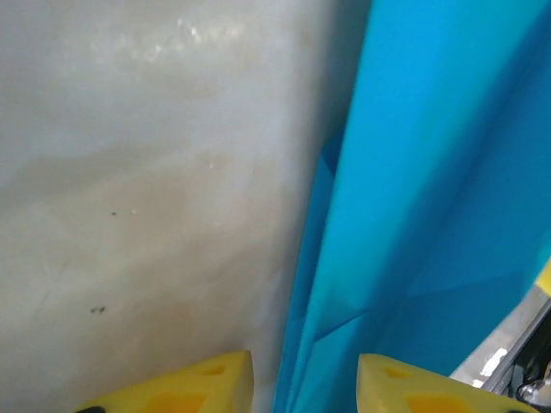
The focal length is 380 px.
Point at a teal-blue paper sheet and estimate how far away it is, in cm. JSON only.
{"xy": [449, 195], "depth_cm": 11.2}
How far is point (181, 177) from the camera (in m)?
0.07
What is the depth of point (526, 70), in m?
0.11
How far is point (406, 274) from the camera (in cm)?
11.5
